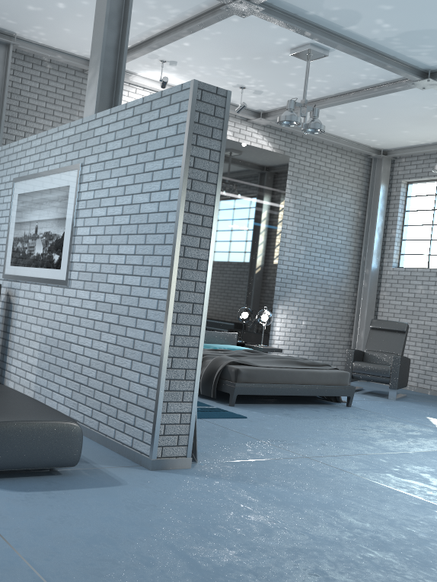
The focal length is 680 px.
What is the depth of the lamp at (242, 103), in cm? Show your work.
Edges: (243, 85), (239, 113)
True span ≈ 37.3 cm
Span in pixels = sqrt((243 - 239)^2 + (113 - 85)^2) = 28 px
Distance from the camera = focal length * true span / span in pixels = 680 * 37.3 / 28 = 905.9 cm
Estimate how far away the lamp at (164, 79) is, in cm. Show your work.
Edges: (164, 60), (163, 89)
True span ≈ 36.5 cm
Span in pixels = sqrt((164 - 163)^2 + (89 - 60)^2) = 29 px
Distance from the camera = focal length * true span / span in pixels = 680 * 36.5 / 29 = 855.9 cm
